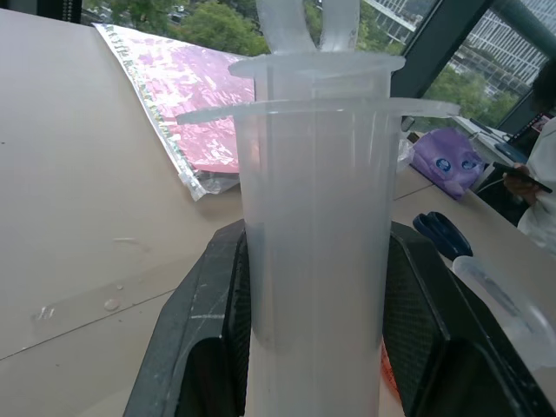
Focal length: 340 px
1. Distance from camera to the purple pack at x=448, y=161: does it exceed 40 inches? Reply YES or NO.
NO
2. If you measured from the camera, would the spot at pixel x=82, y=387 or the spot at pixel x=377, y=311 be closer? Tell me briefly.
The spot at pixel x=377, y=311 is nearer.
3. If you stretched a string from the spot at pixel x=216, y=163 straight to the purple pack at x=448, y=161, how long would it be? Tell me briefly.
~17.4 inches
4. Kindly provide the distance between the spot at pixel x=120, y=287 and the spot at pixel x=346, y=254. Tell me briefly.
My estimate is 6.5 inches.
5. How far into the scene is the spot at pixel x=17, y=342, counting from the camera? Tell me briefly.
Its depth is about 6.1 inches.
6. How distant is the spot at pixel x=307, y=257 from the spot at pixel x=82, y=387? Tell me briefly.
It comes to 5.6 inches.
